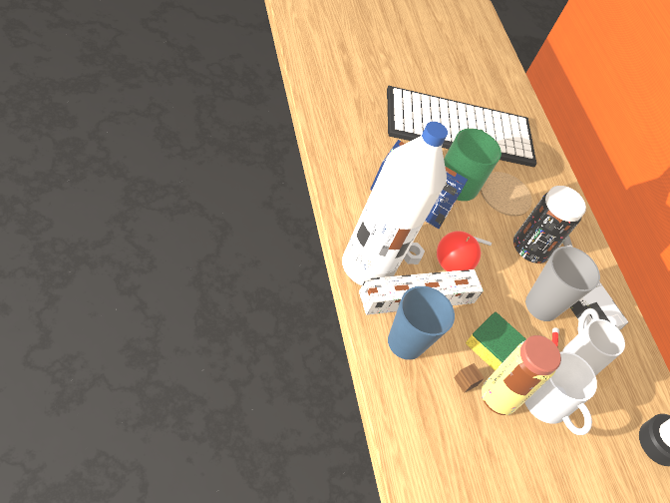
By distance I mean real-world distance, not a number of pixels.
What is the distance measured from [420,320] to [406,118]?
17.82 inches

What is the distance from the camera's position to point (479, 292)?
1.18 meters

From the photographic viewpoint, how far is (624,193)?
1638mm

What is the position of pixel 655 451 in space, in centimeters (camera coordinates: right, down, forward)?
(48.3, 30.1, 110.0)

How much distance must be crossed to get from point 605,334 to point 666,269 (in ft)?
1.47

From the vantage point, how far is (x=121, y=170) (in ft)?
7.48

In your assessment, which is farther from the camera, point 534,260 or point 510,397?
point 534,260

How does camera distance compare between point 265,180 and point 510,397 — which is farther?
point 265,180

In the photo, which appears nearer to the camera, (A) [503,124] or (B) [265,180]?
(A) [503,124]

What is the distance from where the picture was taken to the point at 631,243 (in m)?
1.62

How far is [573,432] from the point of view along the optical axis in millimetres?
1081

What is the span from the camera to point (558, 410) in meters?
1.08

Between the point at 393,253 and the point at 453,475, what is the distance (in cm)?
32.5

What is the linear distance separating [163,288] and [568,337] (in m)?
1.22

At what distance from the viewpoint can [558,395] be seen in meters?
1.05

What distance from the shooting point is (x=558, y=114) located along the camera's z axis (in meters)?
1.86

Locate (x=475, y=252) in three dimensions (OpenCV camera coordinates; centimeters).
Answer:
(22.6, 0.2, 119.0)
